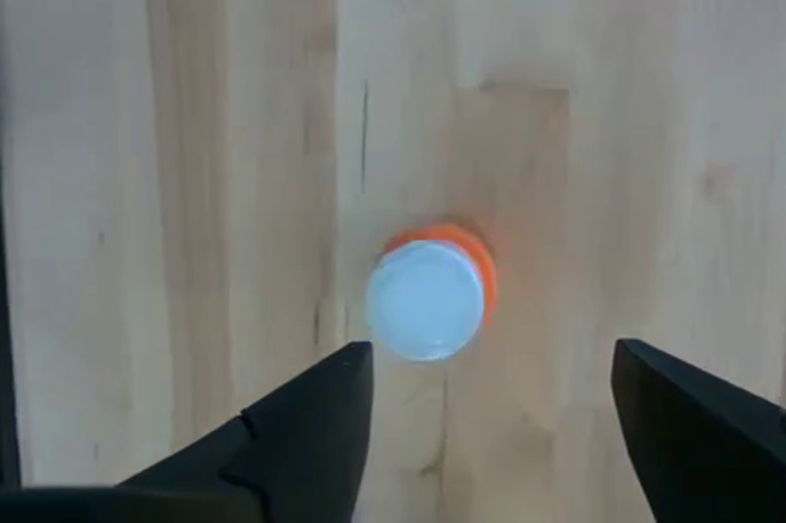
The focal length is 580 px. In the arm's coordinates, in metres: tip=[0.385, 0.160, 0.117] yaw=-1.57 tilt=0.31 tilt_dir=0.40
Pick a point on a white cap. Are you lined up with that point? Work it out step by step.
White cap: at (425, 285)
Going straight down, the gripper lands at: (515, 294)
Error right in the image: about -0.019 m
Error up in the image: about 0.013 m
Image right, in the arm's axes = (cos(yaw), sin(yaw)) = (cos(-1.57), sin(-1.57)) = (0.001, -1.000)
Image up, in the arm's axes = (-sin(yaw), cos(yaw)) = (1.000, 0.001)
Move = error right * image right + error up * image up = -0.019 * (0.001, -1.000) + 0.013 * (1.000, 0.001) = (0.013, 0.019) m
Goal = tip + move = (0.385, 0.160) + (0.013, 0.019) = (0.398, 0.179) m
Length of the move = sqrt(0.013^2 + 0.019^2) = 0.023 m
Lined up (within 0.02 m)? 0.023 >= 0.02, so no
